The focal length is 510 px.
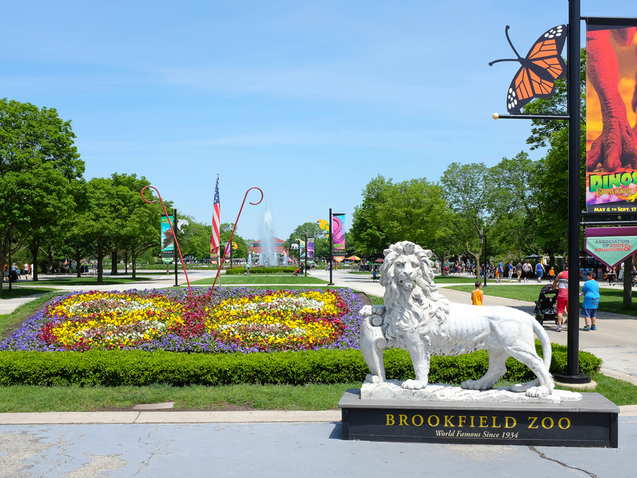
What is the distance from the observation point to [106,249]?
45.9m

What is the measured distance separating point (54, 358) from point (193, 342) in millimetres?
2667

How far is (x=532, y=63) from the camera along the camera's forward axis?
8353 millimetres

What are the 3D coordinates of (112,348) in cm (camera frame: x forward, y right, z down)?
(1037, -417, 222)

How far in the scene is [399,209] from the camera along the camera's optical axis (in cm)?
4607

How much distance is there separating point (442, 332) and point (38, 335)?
9269mm

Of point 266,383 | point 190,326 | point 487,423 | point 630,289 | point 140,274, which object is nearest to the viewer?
point 487,423

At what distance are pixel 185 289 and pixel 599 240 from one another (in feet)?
40.9

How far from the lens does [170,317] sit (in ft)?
39.7

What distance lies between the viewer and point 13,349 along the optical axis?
34.6ft

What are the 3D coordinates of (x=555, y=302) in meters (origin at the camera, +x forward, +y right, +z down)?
(16.62, 7.64, 2.06)

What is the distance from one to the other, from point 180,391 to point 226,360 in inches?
36.2

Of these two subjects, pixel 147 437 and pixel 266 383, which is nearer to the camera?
pixel 147 437

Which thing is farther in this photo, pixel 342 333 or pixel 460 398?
pixel 342 333

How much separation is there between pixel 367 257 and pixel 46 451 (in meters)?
72.8

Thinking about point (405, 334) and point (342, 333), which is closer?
point (405, 334)

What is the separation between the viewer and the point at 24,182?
25926 millimetres

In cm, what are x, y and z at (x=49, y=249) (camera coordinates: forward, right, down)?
(5290, -2783, 104)

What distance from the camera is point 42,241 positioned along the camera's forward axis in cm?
4764

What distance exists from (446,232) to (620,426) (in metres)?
42.9

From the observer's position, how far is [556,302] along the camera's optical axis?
15.9 metres

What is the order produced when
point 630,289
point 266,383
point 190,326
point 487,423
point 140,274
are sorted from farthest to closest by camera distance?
point 140,274
point 630,289
point 190,326
point 266,383
point 487,423

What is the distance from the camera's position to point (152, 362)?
8.33m
